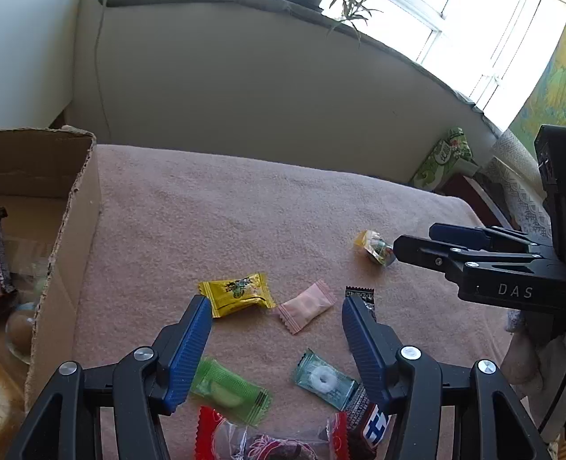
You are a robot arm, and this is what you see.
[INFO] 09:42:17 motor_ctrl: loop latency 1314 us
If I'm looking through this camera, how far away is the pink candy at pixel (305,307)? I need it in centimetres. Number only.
18.8

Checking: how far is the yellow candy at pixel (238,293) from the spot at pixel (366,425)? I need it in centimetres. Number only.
11.5

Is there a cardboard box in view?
Yes, part of an open cardboard box is visible on the left.

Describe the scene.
Several small wrapped items in different colours lie scattered on a pinkish cloth surface, with an open cardboard box on the left. A gripper's two fingers reach in from the bottom, and another black gripper is on the right. A pale wall and a bright window are in the background.

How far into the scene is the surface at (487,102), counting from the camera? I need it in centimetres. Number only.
149.9

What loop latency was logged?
The logged loop latency was 1314 us.

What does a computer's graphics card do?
It processes and produces the images shown on the screen.

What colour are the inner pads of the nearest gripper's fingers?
The inner pads are blue.

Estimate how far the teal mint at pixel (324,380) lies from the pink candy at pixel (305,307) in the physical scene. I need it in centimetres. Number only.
5.4

